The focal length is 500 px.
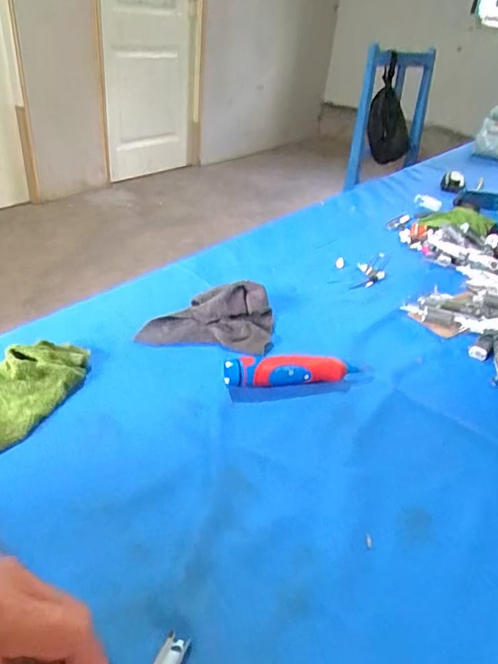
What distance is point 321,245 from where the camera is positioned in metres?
0.82

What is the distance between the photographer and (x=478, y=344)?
1.963 ft

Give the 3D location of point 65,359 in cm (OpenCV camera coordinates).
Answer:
(-18.6, 2.8, 50.0)

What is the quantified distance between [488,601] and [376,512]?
0.10 metres

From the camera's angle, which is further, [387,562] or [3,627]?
[387,562]

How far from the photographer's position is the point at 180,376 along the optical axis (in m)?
0.52

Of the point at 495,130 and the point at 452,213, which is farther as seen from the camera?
the point at 495,130

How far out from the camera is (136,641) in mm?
307

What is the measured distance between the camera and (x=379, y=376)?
54.3 cm

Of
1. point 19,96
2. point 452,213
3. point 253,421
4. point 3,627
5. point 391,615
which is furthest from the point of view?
point 19,96

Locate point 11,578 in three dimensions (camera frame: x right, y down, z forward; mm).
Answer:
(-125, 129, 260)

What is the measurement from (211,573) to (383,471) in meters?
0.18

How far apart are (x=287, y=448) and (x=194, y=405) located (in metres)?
0.10

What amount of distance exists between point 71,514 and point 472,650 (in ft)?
0.96

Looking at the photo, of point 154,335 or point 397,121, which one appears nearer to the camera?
point 154,335

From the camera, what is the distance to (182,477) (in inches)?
16.32

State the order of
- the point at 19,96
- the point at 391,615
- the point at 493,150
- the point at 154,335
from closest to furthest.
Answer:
the point at 391,615 < the point at 154,335 < the point at 493,150 < the point at 19,96

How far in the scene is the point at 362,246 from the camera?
2.698 feet

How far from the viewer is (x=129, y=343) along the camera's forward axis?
1.827 feet

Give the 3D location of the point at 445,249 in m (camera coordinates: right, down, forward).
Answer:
(0.315, -0.132, 0.792)

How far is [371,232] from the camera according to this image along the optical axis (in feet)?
2.83

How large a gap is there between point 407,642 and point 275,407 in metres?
0.23

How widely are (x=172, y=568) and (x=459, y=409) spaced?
0.33 meters
